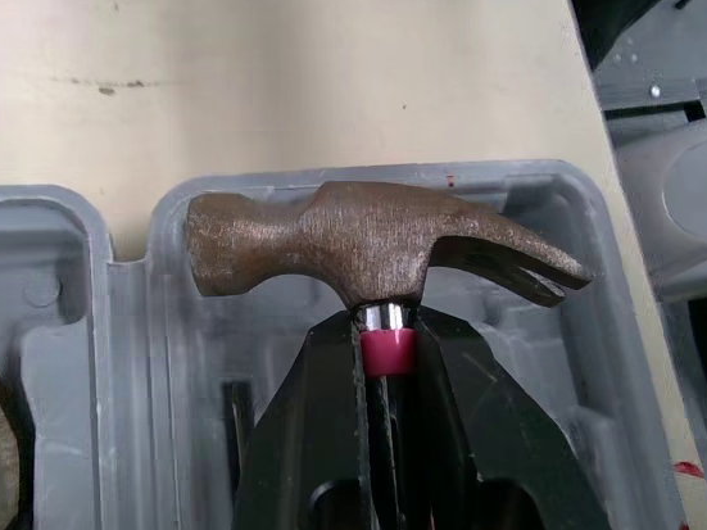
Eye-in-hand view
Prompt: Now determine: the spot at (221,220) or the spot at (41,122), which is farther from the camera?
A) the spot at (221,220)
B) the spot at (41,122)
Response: B) the spot at (41,122)

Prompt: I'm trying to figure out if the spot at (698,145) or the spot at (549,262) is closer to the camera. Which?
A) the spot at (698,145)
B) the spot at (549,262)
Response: B) the spot at (549,262)

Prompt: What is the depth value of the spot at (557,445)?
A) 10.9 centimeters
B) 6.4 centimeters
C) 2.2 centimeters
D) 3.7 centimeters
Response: B) 6.4 centimeters

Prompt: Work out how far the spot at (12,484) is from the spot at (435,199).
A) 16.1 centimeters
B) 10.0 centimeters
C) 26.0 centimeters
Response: B) 10.0 centimeters

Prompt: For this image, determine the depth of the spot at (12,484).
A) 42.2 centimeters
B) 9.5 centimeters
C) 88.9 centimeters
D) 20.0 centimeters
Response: B) 9.5 centimeters

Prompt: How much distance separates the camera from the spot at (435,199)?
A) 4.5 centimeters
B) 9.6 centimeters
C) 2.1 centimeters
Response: B) 9.6 centimeters

